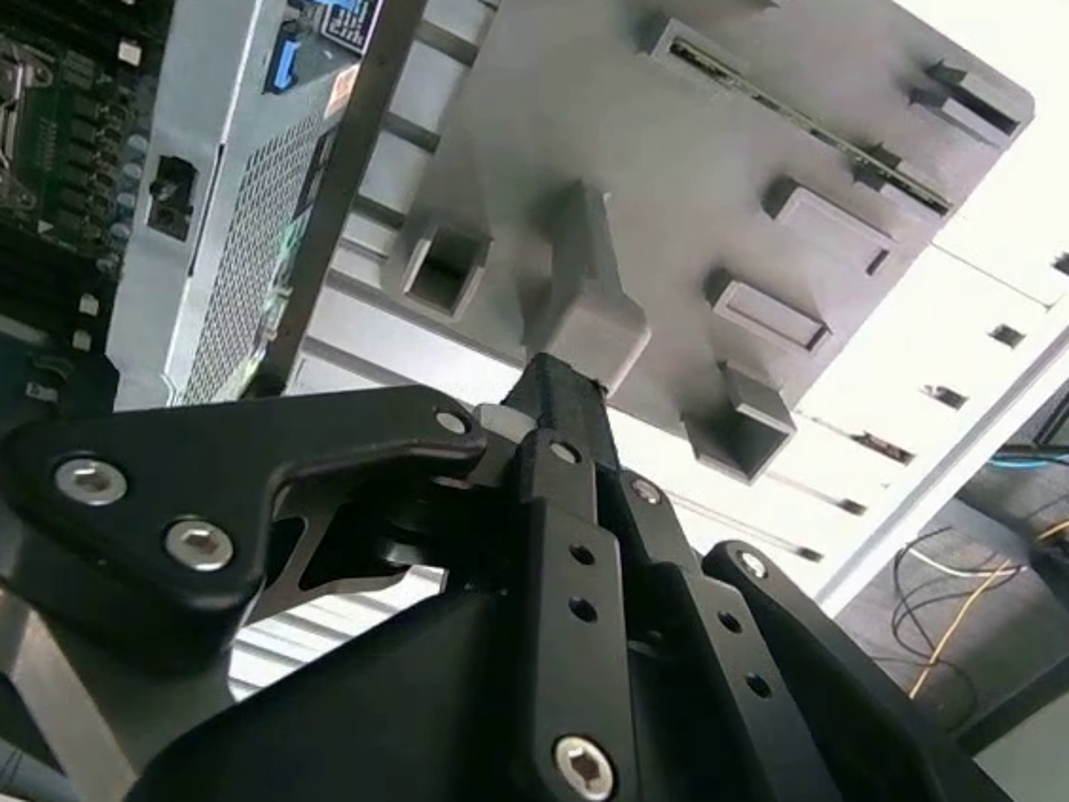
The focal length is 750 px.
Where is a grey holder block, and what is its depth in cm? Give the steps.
Pixel: (738, 442)
Edges: (711, 467), (767, 386)
Size in pixels = √((767 − 711)² + (467 − 386)²) = 98 px
True size ≈ 4.9 cm
Depth = focal length × true size ÷ size in pixels = 750 × 4.9 ÷ 98 = 37.5 cm
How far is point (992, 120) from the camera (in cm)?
29.2
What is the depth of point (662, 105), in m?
0.314
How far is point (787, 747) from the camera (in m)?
0.078
